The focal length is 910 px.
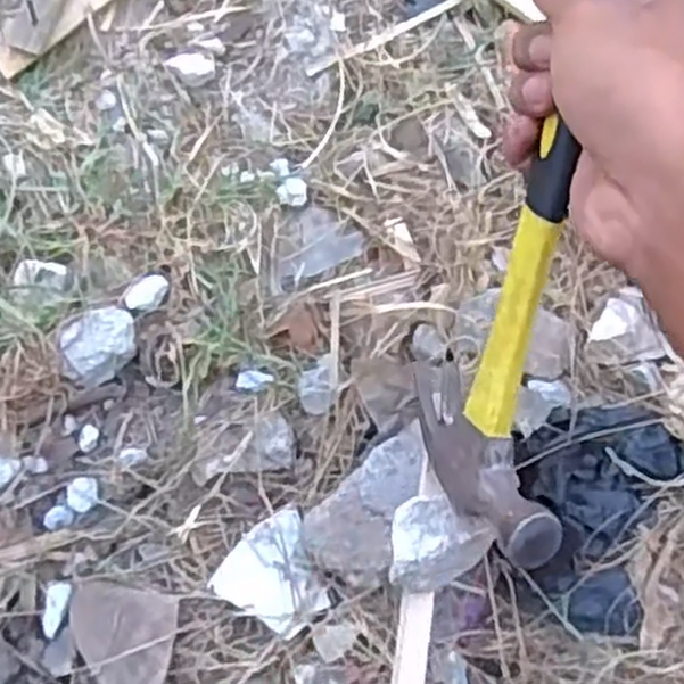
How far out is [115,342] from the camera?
0.446 m

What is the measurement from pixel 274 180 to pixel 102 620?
0.228m

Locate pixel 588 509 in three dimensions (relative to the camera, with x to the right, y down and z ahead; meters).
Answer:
(0.110, 0.074, 0.409)

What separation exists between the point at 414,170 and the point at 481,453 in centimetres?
16.2

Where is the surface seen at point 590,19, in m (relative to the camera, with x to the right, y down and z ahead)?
(0.077, -0.100, 0.273)

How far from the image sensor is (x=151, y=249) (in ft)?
1.487

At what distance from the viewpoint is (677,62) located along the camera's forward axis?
25.9 cm

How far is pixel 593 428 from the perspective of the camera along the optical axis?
16.70 inches

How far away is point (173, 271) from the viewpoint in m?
0.450

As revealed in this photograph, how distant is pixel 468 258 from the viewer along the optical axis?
449 millimetres

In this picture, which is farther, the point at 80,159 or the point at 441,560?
the point at 80,159

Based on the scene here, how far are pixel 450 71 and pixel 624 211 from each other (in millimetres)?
216

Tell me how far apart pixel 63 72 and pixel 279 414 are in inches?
8.41

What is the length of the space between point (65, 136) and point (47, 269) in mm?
72

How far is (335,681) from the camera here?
449mm

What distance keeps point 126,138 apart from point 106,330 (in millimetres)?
101

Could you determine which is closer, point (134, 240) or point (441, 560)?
point (441, 560)

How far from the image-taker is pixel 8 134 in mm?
465

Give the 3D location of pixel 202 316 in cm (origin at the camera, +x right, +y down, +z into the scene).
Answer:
(-6.8, -1.3, 44.8)

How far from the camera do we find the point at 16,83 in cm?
47.5
